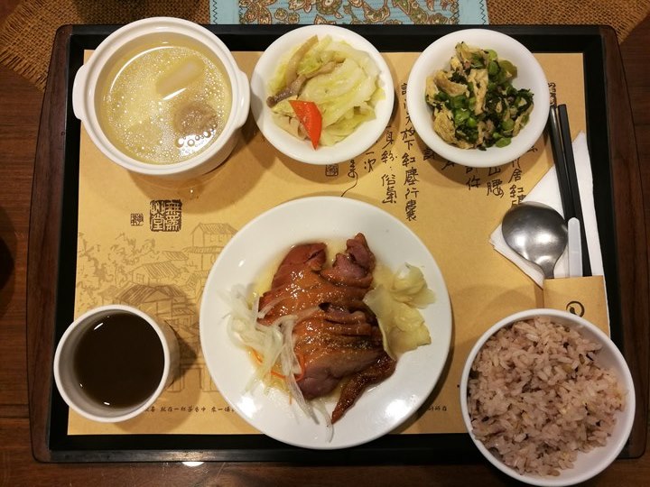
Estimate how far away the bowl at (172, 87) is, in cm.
37.1
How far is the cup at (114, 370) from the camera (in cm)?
36.1
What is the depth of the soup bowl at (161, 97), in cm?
37.1
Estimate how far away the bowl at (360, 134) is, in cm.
38.7
